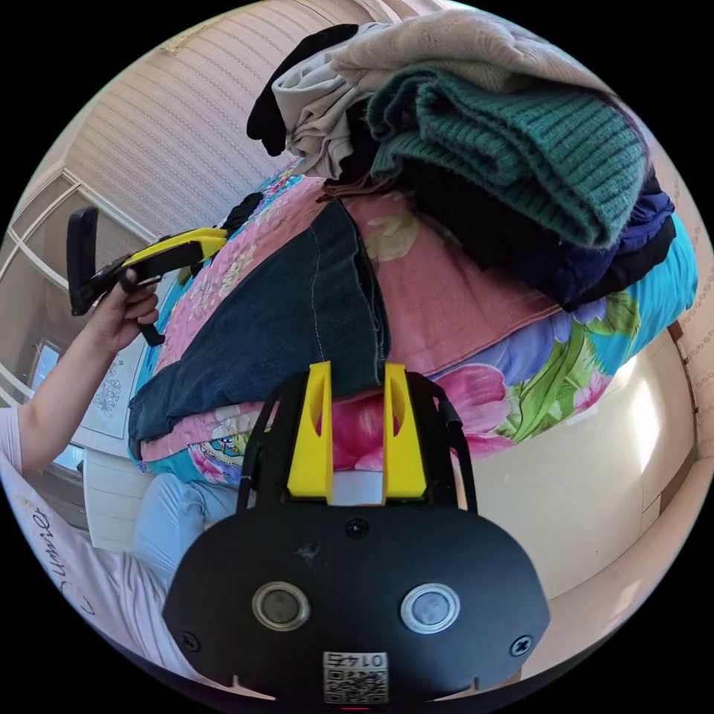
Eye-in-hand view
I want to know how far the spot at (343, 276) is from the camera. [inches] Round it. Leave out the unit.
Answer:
8
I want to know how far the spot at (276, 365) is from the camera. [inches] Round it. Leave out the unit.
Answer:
9
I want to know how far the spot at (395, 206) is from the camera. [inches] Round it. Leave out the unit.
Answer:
10
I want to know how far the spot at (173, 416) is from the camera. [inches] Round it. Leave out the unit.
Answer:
14
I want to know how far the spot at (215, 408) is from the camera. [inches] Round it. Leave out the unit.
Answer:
11
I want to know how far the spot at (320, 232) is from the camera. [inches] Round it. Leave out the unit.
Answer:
10
